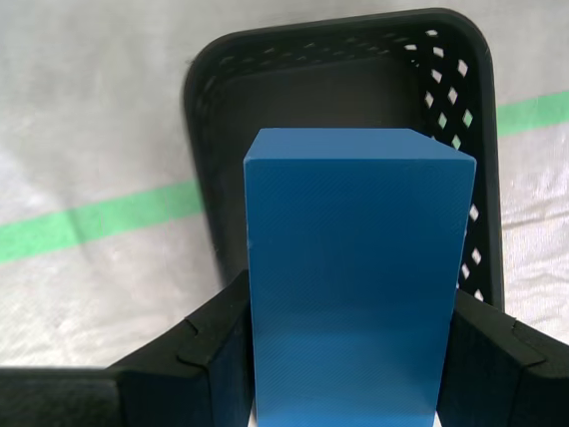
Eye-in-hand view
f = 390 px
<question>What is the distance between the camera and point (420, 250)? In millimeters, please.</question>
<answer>72 mm</answer>
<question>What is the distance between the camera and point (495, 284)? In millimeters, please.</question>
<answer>195 mm</answer>
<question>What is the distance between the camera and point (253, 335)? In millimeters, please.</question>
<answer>78 mm</answer>
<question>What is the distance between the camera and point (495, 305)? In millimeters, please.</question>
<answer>198 mm</answer>
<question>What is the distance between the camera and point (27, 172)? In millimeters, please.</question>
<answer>204 mm</answer>
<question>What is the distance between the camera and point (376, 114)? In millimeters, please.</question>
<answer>226 mm</answer>
